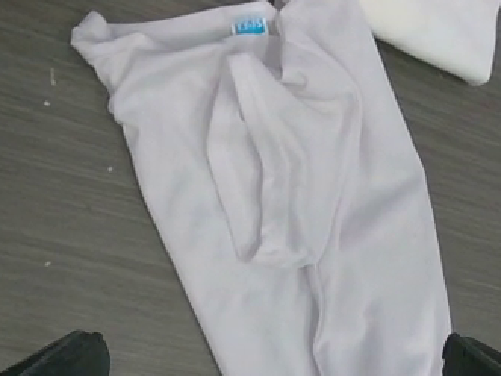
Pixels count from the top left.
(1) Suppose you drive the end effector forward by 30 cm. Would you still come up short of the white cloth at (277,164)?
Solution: No
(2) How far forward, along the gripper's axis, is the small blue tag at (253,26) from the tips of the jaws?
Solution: Approximately 31 cm
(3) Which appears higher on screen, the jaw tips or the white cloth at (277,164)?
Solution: The white cloth at (277,164)
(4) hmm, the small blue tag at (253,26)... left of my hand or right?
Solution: Left
